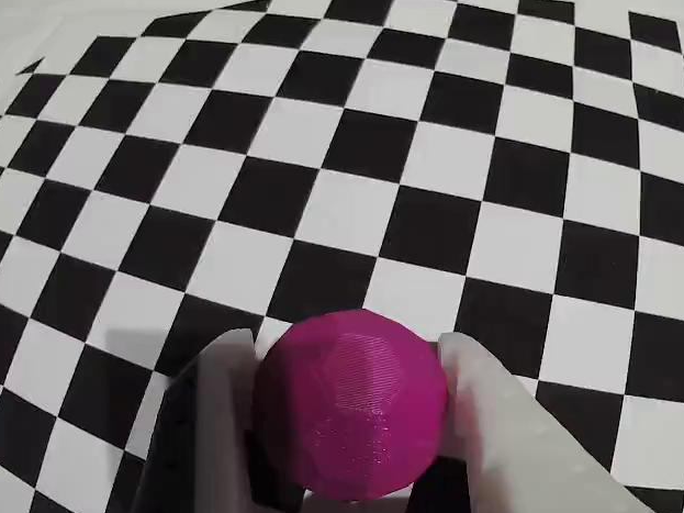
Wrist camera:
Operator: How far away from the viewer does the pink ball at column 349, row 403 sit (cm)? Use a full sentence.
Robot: The pink ball at column 349, row 403 appears at a camera distance of 10.0 cm.
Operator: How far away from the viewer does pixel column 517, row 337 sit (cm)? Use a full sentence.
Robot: Pixel column 517, row 337 appears at a camera distance of 12.2 cm.
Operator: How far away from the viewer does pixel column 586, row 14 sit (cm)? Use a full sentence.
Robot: Pixel column 586, row 14 appears at a camera distance of 17.4 cm.
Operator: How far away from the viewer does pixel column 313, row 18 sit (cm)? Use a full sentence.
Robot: Pixel column 313, row 18 appears at a camera distance of 17.9 cm.
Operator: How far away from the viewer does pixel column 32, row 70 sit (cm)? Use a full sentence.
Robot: Pixel column 32, row 70 appears at a camera distance of 18.3 cm.
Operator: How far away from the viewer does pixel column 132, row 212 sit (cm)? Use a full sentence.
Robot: Pixel column 132, row 212 appears at a camera distance of 14.7 cm.
